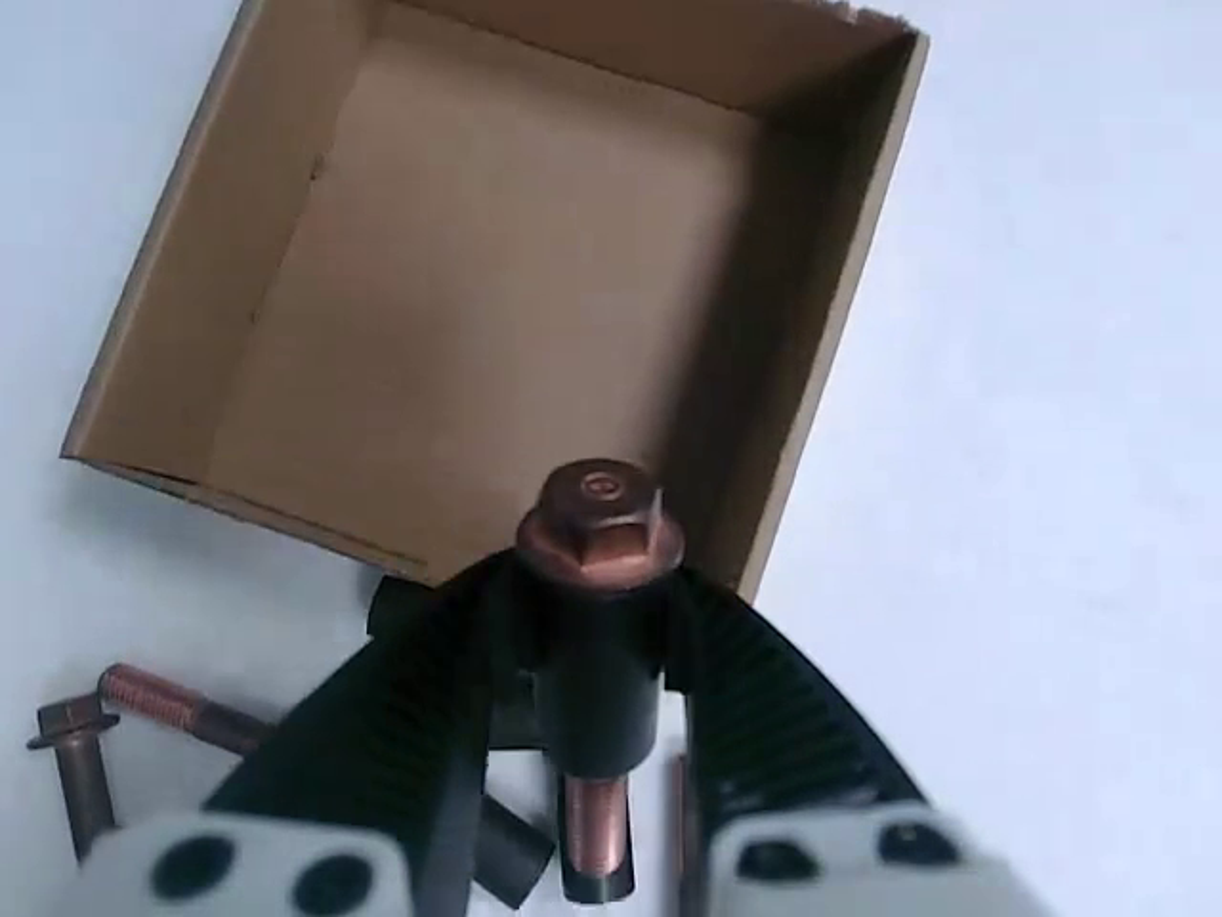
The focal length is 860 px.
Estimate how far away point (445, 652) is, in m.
0.109
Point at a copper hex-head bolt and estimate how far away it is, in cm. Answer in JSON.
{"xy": [602, 522], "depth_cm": 11.0}
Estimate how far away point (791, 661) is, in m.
0.108
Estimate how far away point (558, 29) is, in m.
0.237
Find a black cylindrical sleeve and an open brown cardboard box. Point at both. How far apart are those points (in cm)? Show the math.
Black cylindrical sleeve: pixel (598, 696), depth ~ 12.4 cm
Open brown cardboard box: pixel (497, 325), depth ~ 23.6 cm
Gap in the image plane ~ 7.8 cm
Depth gap = 23.6 - 12.4 = 11.2 cm
Total distance = sqrt(gap in the image plane**2 + depth gap**2) = sqrt(7.8**2 + 11.2**2) = 13.6 cm
